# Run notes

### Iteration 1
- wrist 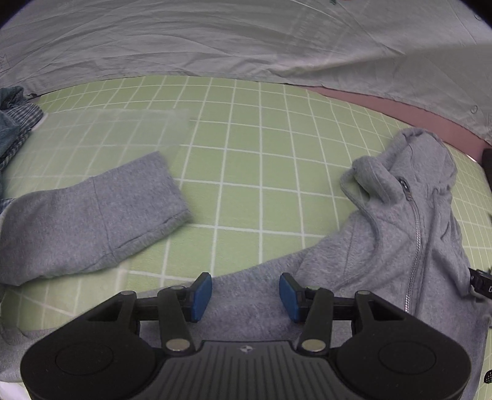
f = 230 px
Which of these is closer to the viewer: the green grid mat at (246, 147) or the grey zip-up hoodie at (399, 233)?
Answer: the grey zip-up hoodie
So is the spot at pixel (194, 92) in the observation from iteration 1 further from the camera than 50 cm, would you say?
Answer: no

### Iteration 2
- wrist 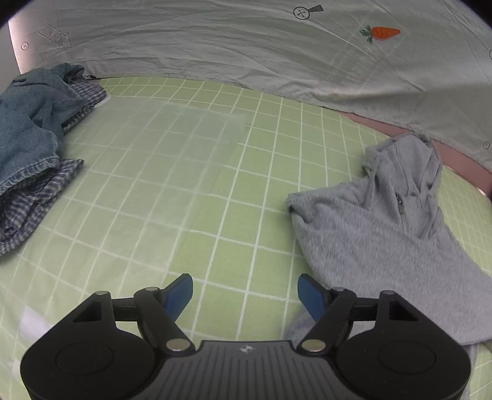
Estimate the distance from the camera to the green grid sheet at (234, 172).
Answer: roughly 27.4 cm
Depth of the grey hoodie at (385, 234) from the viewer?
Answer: roughly 23.6 cm
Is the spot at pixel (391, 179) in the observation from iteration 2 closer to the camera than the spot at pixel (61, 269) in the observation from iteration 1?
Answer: no
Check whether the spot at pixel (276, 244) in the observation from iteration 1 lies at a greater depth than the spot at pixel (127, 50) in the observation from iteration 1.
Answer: no
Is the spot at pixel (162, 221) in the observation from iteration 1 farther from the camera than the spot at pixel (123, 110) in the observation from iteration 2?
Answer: no
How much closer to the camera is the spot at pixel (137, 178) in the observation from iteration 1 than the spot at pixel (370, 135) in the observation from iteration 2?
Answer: 17.4 cm
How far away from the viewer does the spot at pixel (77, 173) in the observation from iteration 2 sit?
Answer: roughly 24.4 cm
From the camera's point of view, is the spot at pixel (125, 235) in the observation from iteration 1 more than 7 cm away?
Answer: yes
